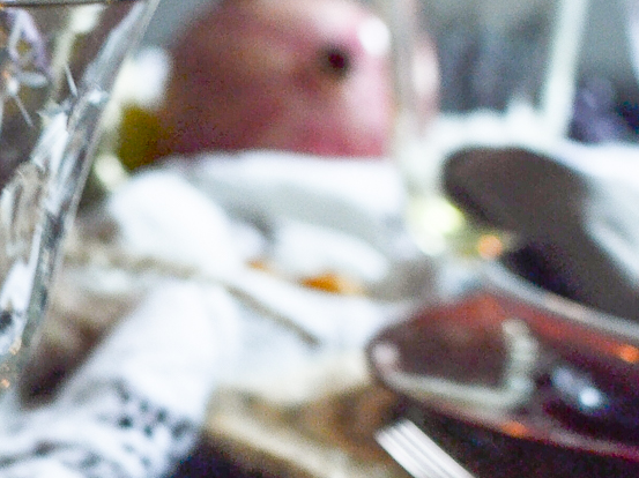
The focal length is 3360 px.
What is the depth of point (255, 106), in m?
1.135
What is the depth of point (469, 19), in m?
0.996
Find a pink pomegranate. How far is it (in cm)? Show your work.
Position in the image: (282, 77)
Edges: (170, 87), (388, 66)
Apparent span = √((388 − 170)² + (87 − 66)²) = 219 px
Real span ≈ 7.4 cm
Depth = focal length × real span / apparent span = 3360 × 7.4 / 219 = 113.5 cm
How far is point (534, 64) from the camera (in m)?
1.002
